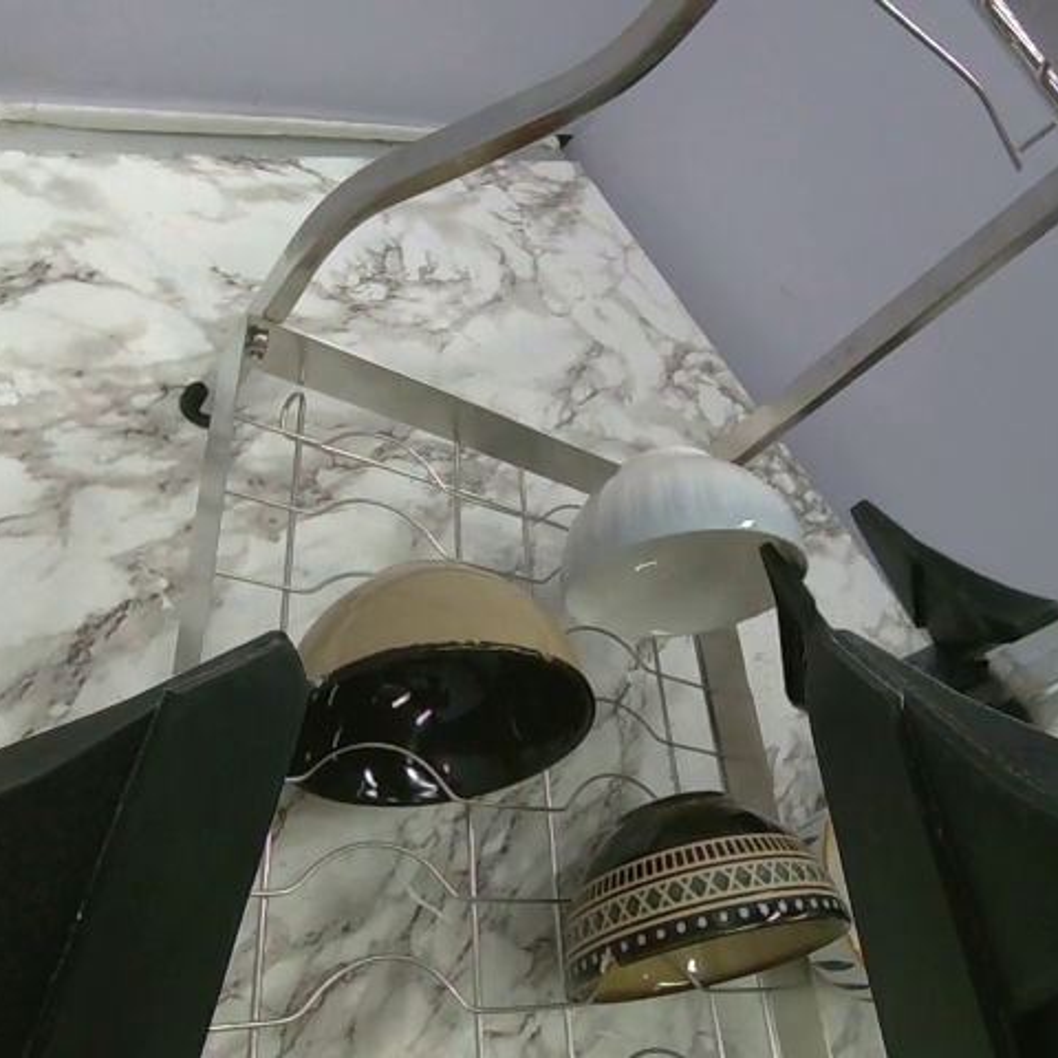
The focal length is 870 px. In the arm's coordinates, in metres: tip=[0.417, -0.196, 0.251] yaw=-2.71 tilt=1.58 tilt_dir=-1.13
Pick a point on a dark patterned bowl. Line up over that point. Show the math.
Dark patterned bowl: at (702, 893)
Going straight down, the gripper lands at: (140, 953)
Error right in the image ≈ 0.144 m
Error up in the image ≈ 0.016 m
Image right, in the arm's axes = (cos(yaw), sin(yaw)) = (cos(-2.71), sin(-2.71)) = (-0.908, -0.418)
Image up, in the arm's axes = (-sin(yaw), cos(yaw)) = (0.418, -0.908)
Move = error right * image right + error up * image up = 0.144 * (-0.908, -0.418) + 0.016 * (0.418, -0.908) = (-0.124, -0.075) m
Target = tip + move = (0.417, -0.196) + (-0.124, -0.075) = (0.293, -0.271) m
Distance to move = sqrt((-0.124)^2 + (-0.075)^2) = 0.145 m
Lined up before the move (within 0.02 m)? 0.145 >= 0.02, so no
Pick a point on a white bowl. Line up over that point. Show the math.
White bowl: at (662, 560)
Going straight down, the gripper lands at: (140, 953)
Error right in the image ≈ 0.146 m
Error up in the image ≈ 0.171 m
Image right, in the arm's axes = (cos(yaw), sin(yaw)) = (cos(-2.71), sin(-2.71)) = (-0.908, -0.418)
Image up, in the arm's axes = (-sin(yaw), cos(yaw)) = (0.418, -0.908)
Move = error right * image right + error up * image up = 0.146 * (-0.908, -0.418) + 0.171 * (0.418, -0.908) = (-0.061, -0.216) m
Target = tip + move = (0.417, -0.196) + (-0.061, -0.216) = (0.356, -0.412) m
Distance to move = sqrt((-0.061)^2 + (-0.216)^2) = 0.224 m
Lined up before the move (within 0.02 m)? 0.224 >= 0.02, so no
